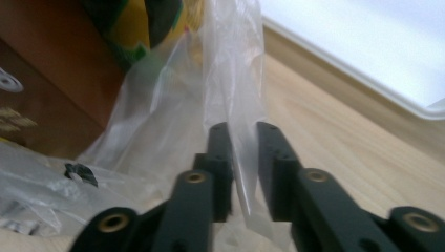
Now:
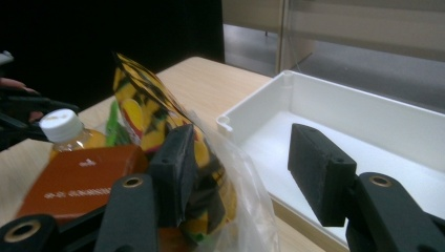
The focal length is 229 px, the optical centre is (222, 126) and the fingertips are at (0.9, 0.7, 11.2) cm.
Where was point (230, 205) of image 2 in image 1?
[193, 4]
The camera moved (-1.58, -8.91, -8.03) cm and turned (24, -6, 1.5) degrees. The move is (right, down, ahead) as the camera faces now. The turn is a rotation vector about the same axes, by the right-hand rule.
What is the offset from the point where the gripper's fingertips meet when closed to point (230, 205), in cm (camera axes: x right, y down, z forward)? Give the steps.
In image 1: (193, 4)
Lens distortion: small
With the camera's turn undone = (193, 4) rotated by (-24, 6, -1.5) degrees = (218, 111)
Disparity in y = 111 - 205 = -94 px
Pixels from centre = 111 - 126 = -15 px
Depth = (focal length · move down - pixels from centre · move ahead) / disparity = (229 · (-8.91) - (-15) · (-8.03)) / (-94) = (-2040.39 - 120.45) / (-94) = -2160.84 / (-94) = 23.0 cm
Right of the camera = (x - centre x) · depth / focal length = (230 - 222) · 23.0 / 229 = 0.8 cm
Down from the camera = (y - centre y) · depth / focal length = (205 - 126) · 23.0 / 229 = 7.9 cm
Offset = (right, down, depth) - fingertips = (0.8, 7.9, 23.0) - (0.9, 0.7, 11.2) = (-0.1, 7.2, 11.8) cm
Between the fingers? no
